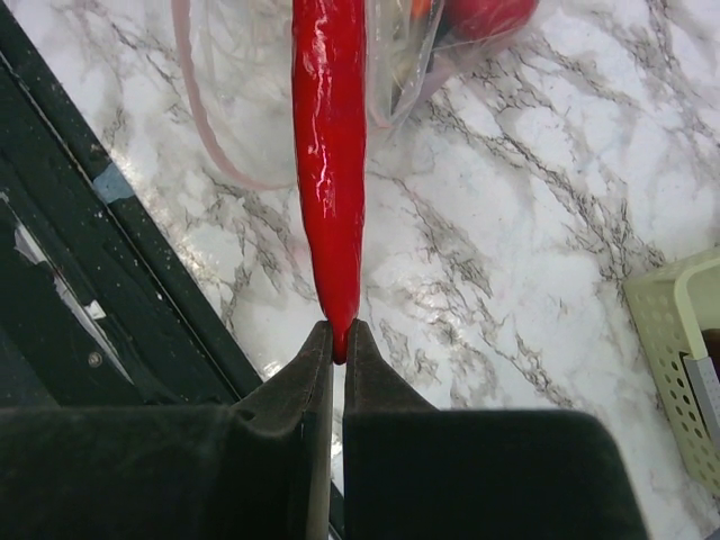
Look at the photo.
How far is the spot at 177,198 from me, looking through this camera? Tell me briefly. It's about 15.1 inches away.
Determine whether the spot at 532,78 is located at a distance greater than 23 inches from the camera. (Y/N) N
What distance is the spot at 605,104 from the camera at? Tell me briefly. 16.0 inches from the camera.
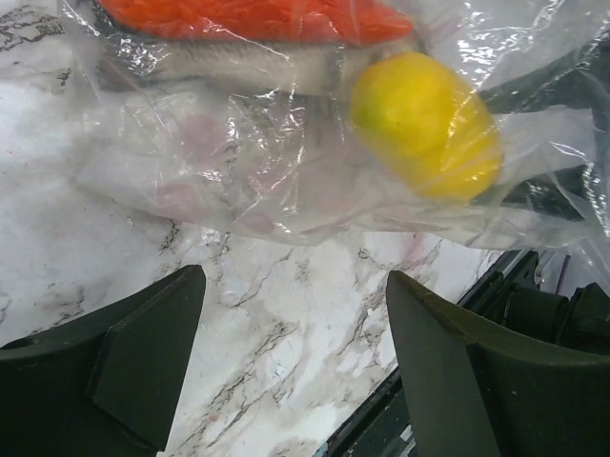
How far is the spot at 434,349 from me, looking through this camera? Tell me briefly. It's about 3.7 inches away.
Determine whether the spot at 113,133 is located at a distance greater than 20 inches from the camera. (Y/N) N
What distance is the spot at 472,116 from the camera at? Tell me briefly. 6.9 inches from the camera.
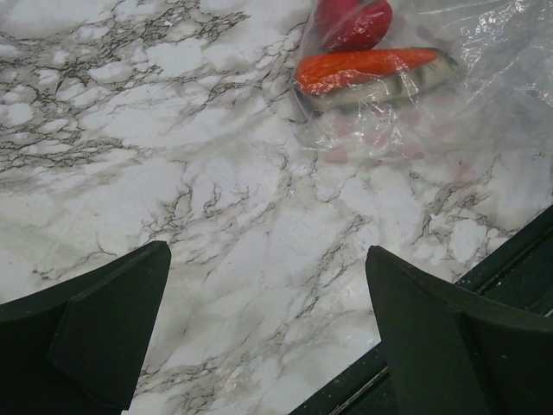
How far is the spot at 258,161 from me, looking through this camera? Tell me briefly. It's about 13.7 inches away.
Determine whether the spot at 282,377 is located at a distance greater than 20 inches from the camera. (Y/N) N
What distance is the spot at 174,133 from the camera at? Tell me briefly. 13.2 inches from the camera.
